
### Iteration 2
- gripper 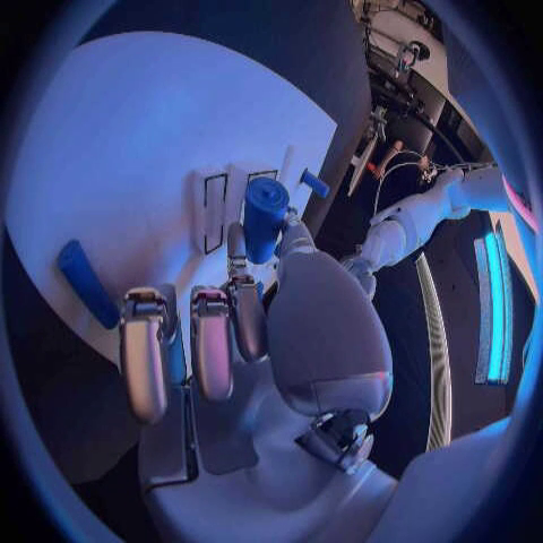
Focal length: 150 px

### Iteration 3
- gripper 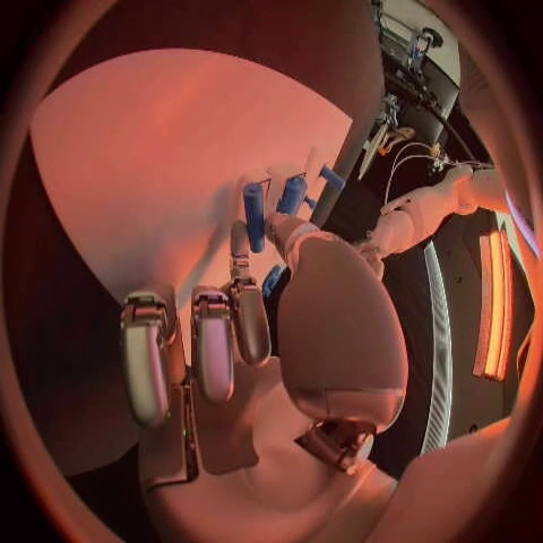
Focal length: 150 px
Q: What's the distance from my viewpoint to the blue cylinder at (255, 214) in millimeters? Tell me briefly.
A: Roughly 128mm.
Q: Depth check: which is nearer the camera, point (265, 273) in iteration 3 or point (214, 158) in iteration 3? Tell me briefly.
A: Going with point (214, 158) in iteration 3.
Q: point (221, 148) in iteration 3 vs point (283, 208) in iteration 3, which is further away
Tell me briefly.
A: Farther: point (283, 208) in iteration 3
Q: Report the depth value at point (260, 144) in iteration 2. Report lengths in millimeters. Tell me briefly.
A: Depth: 119mm.
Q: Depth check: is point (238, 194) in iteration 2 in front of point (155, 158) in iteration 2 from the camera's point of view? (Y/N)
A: N
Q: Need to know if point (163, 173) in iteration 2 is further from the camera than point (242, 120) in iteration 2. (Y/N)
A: N
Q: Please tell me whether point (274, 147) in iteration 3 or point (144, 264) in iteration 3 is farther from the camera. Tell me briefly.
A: Farther: point (274, 147) in iteration 3
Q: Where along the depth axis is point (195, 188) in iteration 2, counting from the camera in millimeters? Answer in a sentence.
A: It's roughly 93mm from the lens.
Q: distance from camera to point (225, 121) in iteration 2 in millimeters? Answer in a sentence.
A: It's about 83mm away.
